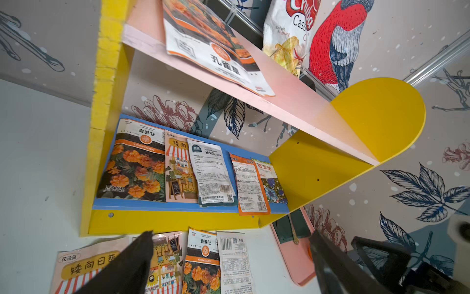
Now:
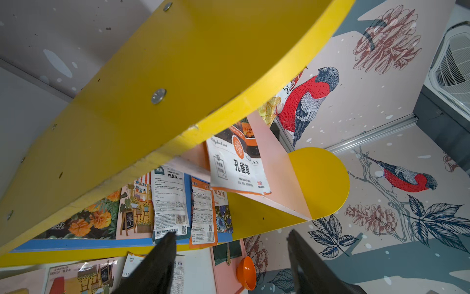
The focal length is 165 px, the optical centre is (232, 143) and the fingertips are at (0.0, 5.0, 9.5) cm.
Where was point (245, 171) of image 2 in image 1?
[231, 69]
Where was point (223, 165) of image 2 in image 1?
[191, 50]
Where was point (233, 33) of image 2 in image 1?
out of view
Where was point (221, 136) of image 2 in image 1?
[194, 37]
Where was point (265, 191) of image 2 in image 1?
[267, 94]
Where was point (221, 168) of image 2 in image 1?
[186, 49]
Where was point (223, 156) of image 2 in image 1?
[193, 46]
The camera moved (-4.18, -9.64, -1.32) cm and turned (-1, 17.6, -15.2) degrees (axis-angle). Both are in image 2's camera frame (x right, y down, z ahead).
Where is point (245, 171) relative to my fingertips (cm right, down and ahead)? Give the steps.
Match in image 1: (231, 69)
Lens distortion: small
Corrected for the turn = (231, 69) rotated by (1, -17.6, 15.2) degrees = (200, 59)
Shift in y = 59 - 171 = -112 px
Pixels from centre = 59 - 143 = -84 px
Depth = (focal length * move down - pixels from centre * move ahead) / shift = (165 * (-9.64) - (-84) * (-1.32)) / (-112) = (-1590.6 - 110.88) / (-112) = -1701.48 / (-112) = 15.2 cm
Right of the camera: about 1.2 cm
Down from the camera: about 2.4 cm
Offset = (right, down, depth) - fingertips = (1.2, 2.4, 15.2) - (0.0, 5.0, 9.5) = (1.2, -2.6, 5.7) cm
Between the fingers? no
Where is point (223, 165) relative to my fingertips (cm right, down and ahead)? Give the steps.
Match in image 1: (191, 50)
Lens distortion: small
Corrected for the turn = (191, 50) rotated by (1, -17.6, 15.2) degrees = (162, 20)
Shift in y = 20 - 165 = -145 px
Pixels from centre = 20 - 143 = -123 px
Depth = (focal length * move down - pixels from centre * move ahead) / shift = (165 * (-9.64) - (-123) * (-1.32)) / (-145) = (-1590.6 - 162.36) / (-145) = -1752.96 / (-145) = 12.1 cm
Right of the camera = (x - centre x) * depth / focal length = (223 - 232) * 12.1 / 165 = -0.7 cm
Down from the camera = (y - centre y) * depth / focal length = (165 - 143) * 12.1 / 165 = 1.6 cm
Offset = (right, down, depth) - fingertips = (-0.7, 1.6, 12.1) - (0.0, 5.0, 9.5) = (-0.7, -3.4, 2.6) cm
Between the fingers? no
